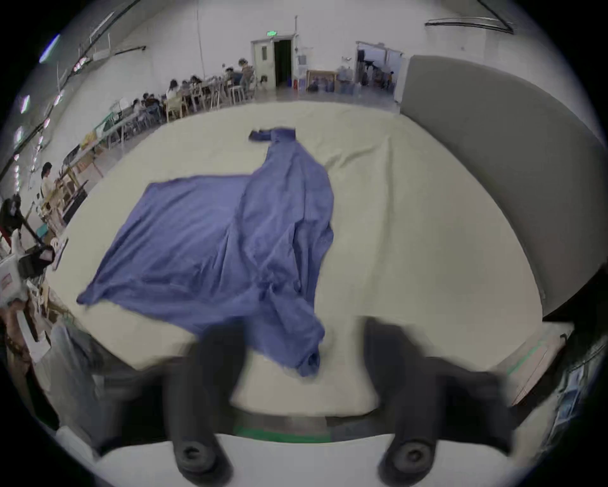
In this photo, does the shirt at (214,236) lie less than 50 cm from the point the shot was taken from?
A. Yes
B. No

A

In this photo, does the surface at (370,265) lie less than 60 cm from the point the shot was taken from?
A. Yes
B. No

A

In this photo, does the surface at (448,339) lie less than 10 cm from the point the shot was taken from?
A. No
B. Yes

A

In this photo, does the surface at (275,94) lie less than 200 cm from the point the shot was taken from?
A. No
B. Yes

A

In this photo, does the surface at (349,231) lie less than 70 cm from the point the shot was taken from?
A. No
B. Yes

B

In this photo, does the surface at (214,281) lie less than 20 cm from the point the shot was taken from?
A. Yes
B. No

B

